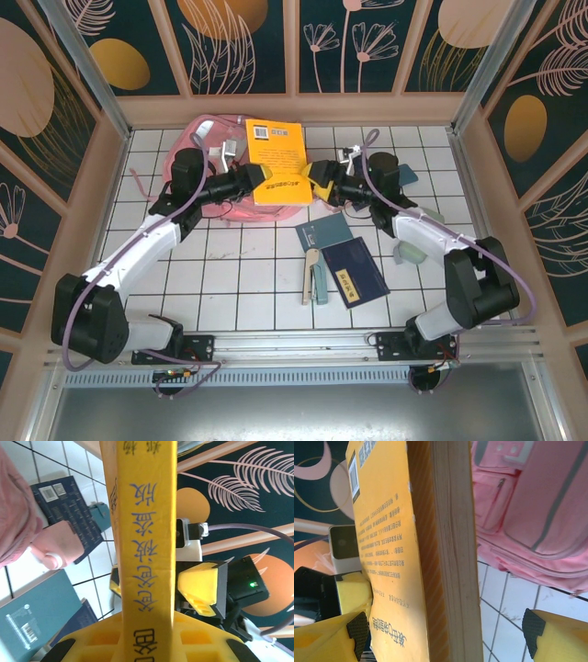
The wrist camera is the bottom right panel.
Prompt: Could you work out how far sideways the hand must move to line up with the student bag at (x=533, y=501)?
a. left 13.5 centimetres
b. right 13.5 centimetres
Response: b

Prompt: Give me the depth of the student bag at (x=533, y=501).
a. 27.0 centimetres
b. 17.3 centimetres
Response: a

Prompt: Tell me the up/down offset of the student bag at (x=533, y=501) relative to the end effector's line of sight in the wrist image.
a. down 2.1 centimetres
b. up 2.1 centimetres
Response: b

